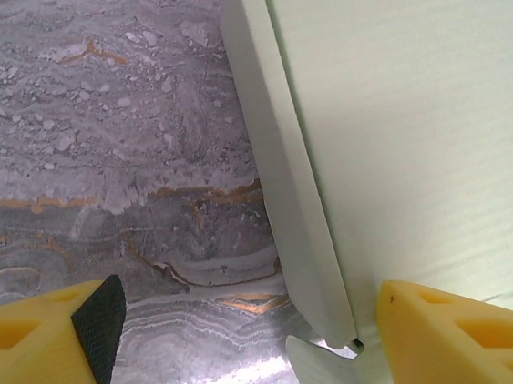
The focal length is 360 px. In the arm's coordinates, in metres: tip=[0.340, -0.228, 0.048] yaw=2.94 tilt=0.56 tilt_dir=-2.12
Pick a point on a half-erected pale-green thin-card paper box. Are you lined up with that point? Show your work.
Half-erected pale-green thin-card paper box: pixel (378, 58)
Spot straight below the gripper: (227, 272)
Gap right in the image ≈ 0.034 m
Gap up in the image ≈ 0.063 m
Image right, in the arm's axes = (cos(yaw), sin(yaw)) = (cos(2.94), sin(2.94)) = (-0.980, 0.200)
Image up, in the arm's axes = (-sin(yaw), cos(yaw)) = (-0.200, -0.980)
Move = gap right × image right + gap up × image up = 0.034 × (-0.980, 0.200) + 0.063 × (-0.200, -0.980) = (-0.046, -0.055) m
New position = tip + move = (0.340, -0.228) + (-0.046, -0.055) = (0.294, -0.283) m
Length of the move = √((-0.046)² + (-0.055)²) = 0.072 m
Lined up (within 0.02 m)? 0.072 ≥ 0.02, so no
